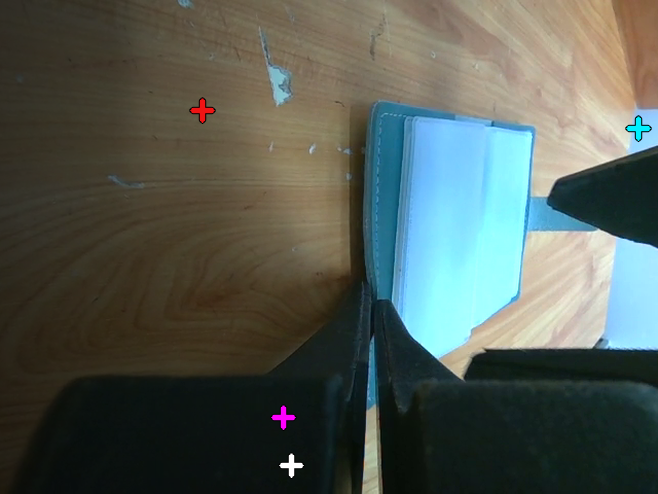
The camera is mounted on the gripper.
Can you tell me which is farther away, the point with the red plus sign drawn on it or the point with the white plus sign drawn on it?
the point with the red plus sign drawn on it
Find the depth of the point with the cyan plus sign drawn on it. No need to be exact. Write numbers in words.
sixty-one centimetres
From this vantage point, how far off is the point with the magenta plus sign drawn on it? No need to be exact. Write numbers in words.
four centimetres
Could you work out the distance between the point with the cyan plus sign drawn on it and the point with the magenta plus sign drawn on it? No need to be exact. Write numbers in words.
seventy-six centimetres
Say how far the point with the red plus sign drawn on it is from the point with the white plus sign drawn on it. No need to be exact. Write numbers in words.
nine centimetres
